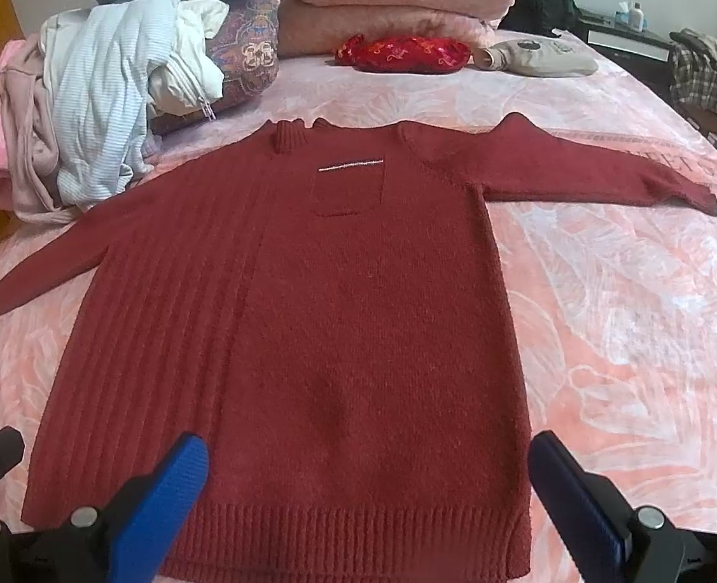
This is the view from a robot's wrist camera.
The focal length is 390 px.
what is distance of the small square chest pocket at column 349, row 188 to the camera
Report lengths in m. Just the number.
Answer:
0.448
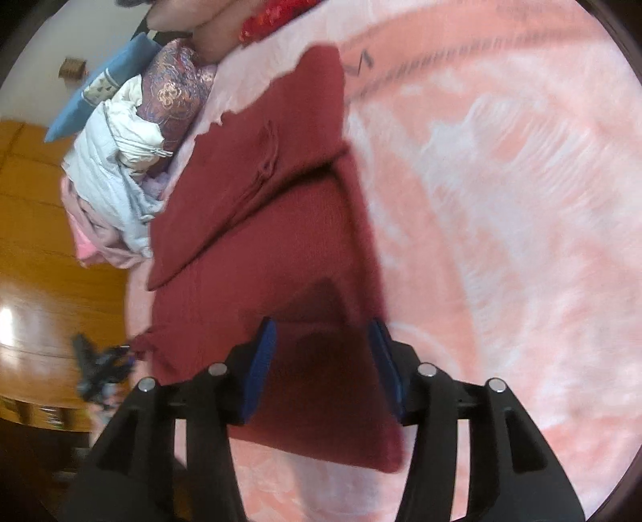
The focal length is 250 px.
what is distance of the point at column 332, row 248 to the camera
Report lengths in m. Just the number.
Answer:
0.165
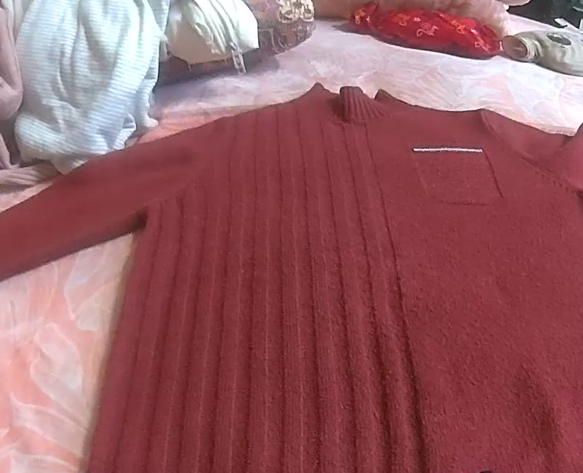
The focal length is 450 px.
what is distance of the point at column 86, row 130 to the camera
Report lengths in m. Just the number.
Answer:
0.498
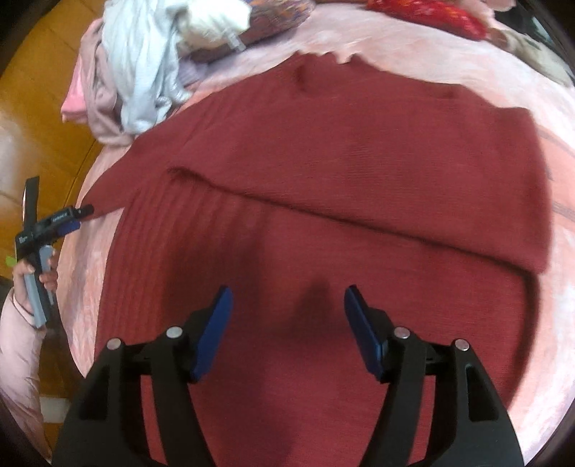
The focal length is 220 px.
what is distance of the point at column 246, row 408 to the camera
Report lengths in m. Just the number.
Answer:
0.125
